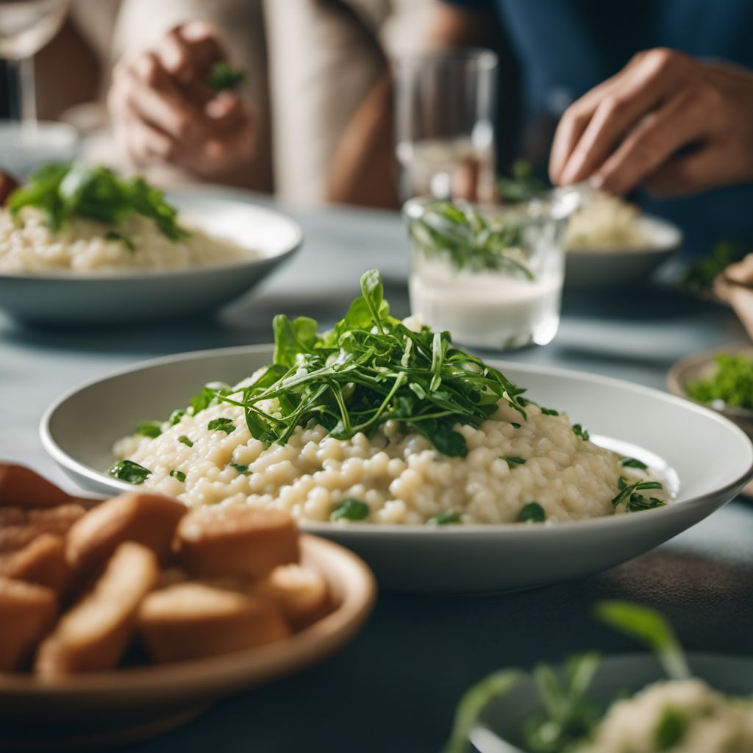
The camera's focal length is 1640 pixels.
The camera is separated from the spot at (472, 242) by 85.4 cm.
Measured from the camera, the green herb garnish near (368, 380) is 59.6 cm away.
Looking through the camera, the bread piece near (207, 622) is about 47.9 cm away.
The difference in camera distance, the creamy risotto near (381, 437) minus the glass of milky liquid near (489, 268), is -27.3 cm.
